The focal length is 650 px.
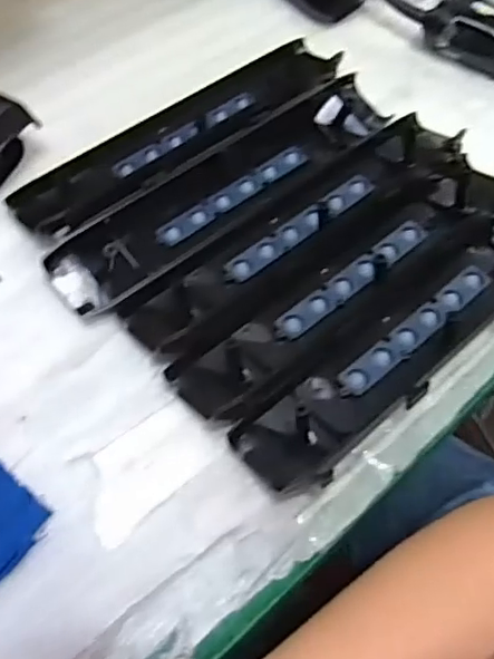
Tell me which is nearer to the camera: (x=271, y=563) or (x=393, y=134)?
(x=271, y=563)

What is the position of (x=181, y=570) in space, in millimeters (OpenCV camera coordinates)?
(-32, 119, 320)

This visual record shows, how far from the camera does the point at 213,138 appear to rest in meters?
0.46

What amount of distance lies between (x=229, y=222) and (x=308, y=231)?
53mm

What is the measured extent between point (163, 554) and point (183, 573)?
0.044 ft

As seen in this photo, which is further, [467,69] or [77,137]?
[467,69]

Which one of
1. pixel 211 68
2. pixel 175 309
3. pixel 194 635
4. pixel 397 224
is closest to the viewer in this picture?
pixel 194 635

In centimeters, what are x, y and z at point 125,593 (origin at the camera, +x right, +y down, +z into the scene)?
(-5.8, 12.6, 30.9)

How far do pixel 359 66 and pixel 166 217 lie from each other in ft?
0.71

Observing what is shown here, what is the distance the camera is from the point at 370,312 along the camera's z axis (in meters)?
0.41

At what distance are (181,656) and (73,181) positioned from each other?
30.1 centimetres

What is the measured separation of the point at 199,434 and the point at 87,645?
116 millimetres

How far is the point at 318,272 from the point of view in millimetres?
417

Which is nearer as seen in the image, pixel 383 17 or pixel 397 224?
pixel 397 224

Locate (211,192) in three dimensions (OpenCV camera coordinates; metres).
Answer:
(-0.024, -0.093, 0.447)

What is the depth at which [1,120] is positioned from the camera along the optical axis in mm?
435

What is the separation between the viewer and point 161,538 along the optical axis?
32.5 centimetres

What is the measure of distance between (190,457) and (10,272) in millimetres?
168

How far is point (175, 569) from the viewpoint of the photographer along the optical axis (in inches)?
12.58

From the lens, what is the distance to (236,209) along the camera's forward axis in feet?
1.46

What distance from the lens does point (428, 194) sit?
45.8 centimetres

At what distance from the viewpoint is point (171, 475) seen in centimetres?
34.3

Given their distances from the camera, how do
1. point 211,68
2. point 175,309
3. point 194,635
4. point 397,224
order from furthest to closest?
point 211,68
point 397,224
point 175,309
point 194,635
